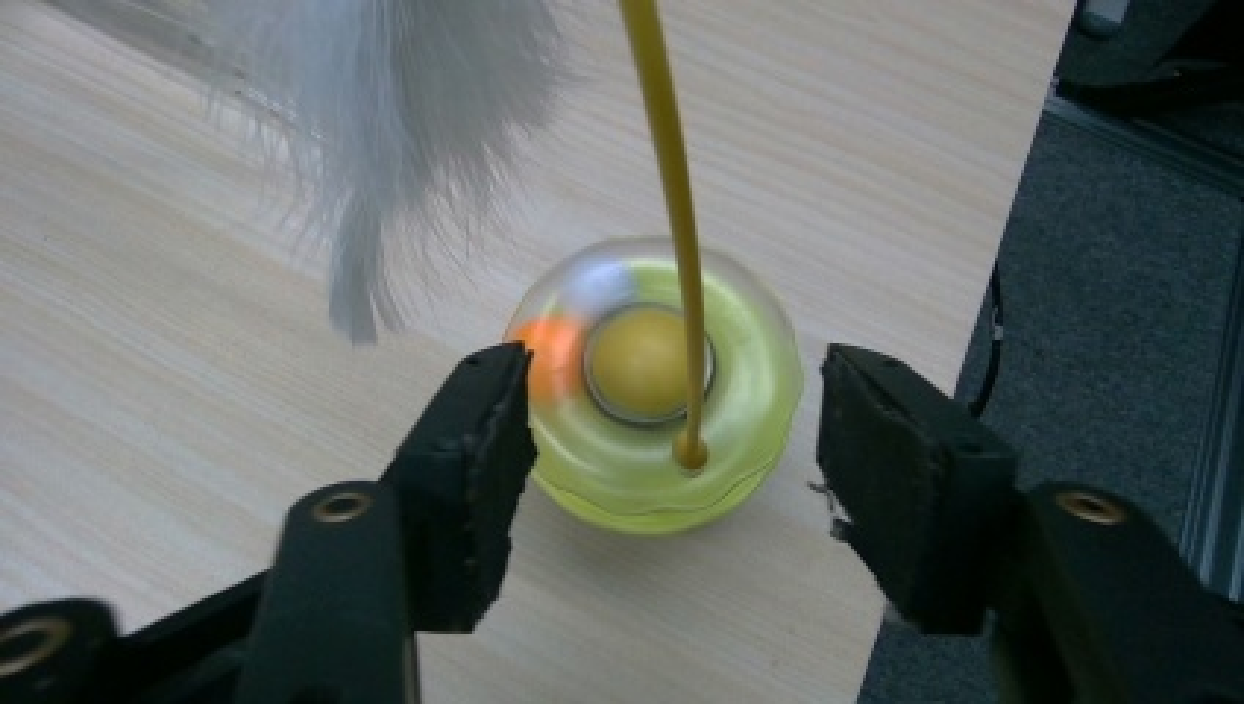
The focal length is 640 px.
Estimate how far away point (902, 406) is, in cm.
8.1
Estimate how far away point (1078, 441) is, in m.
0.888
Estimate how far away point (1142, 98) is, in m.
1.036
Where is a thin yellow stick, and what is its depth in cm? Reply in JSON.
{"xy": [688, 441], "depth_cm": 16.3}
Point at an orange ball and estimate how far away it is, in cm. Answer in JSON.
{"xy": [550, 332], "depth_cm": 17.9}
